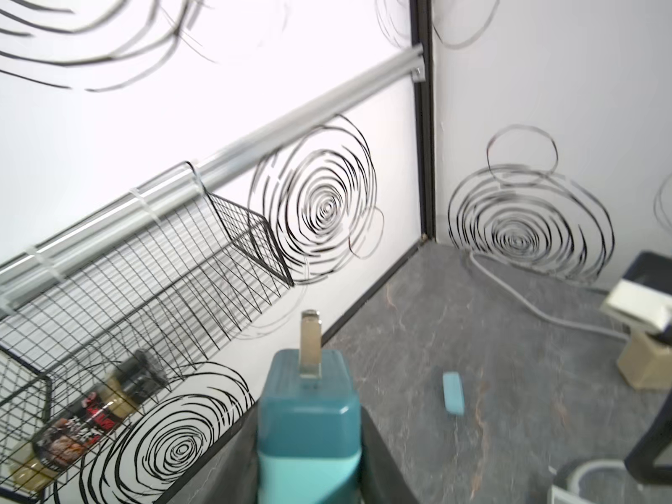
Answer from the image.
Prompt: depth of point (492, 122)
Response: Roughly 610 mm.

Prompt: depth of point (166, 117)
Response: Roughly 331 mm.

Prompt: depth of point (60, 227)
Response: Roughly 286 mm.

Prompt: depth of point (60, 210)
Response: Roughly 282 mm.

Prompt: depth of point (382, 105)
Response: Roughly 594 mm.

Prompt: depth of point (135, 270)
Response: Roughly 343 mm.

